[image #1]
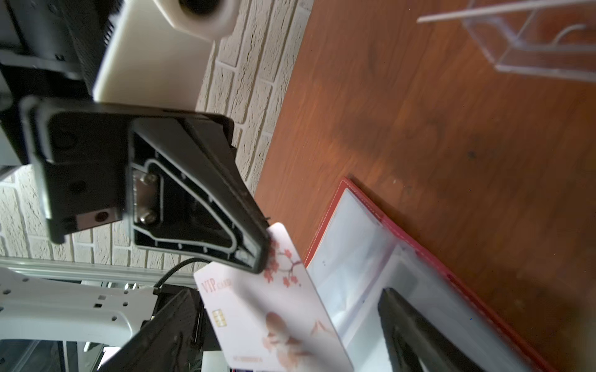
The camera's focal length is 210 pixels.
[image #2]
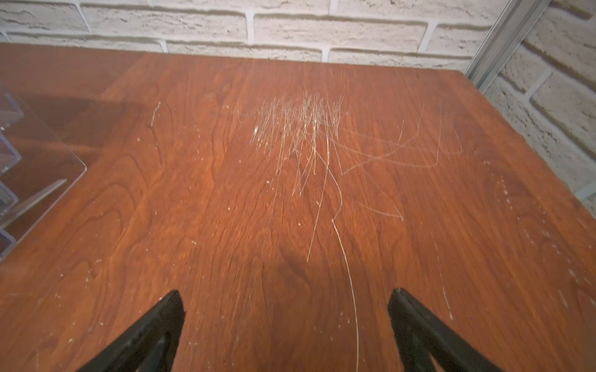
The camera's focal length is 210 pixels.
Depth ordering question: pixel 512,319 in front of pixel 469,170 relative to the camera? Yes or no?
Yes
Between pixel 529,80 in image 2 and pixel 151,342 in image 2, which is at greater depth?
pixel 529,80 in image 2
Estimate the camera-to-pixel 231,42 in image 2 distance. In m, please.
0.394
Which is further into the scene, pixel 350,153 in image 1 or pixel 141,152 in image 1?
pixel 350,153 in image 1
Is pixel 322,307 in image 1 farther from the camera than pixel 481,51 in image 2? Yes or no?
No
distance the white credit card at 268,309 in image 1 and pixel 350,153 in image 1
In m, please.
0.139
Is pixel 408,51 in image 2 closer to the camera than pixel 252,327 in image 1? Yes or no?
No
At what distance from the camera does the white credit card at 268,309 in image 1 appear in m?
0.088
